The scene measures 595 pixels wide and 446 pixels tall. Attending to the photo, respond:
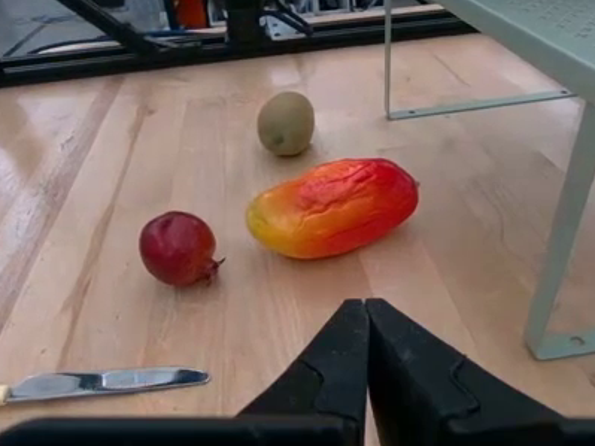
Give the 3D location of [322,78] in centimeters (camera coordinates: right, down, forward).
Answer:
(3.3, -18.5, 61.9)

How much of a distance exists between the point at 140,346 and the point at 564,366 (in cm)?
24.1

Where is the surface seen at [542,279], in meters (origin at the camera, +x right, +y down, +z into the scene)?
(0.122, 0.028, 0.234)

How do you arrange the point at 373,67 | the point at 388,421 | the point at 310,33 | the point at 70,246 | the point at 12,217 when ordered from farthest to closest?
the point at 310,33, the point at 373,67, the point at 12,217, the point at 70,246, the point at 388,421

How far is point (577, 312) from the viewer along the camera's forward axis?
27.8cm

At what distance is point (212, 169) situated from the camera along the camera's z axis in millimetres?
456

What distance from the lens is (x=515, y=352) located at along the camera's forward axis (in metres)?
0.261

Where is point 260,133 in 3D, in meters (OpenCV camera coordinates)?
(-0.034, -0.083, 0.450)

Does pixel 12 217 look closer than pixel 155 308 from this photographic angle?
No

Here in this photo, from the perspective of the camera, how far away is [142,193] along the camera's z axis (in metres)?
0.433

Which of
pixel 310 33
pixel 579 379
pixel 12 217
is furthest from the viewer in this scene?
pixel 310 33

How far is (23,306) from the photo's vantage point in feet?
1.078

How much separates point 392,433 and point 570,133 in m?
0.461

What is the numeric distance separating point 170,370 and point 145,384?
1.5 cm

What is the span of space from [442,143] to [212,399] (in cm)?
31.9

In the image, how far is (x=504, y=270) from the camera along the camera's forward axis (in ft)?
1.024

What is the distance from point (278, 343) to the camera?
0.282m

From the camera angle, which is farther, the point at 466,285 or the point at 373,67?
the point at 373,67

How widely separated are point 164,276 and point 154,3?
2.890 meters

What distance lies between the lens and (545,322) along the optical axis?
24.2 cm

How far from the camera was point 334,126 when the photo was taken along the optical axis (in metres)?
0.505

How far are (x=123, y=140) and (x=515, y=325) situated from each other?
0.428m

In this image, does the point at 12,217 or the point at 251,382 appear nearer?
the point at 251,382
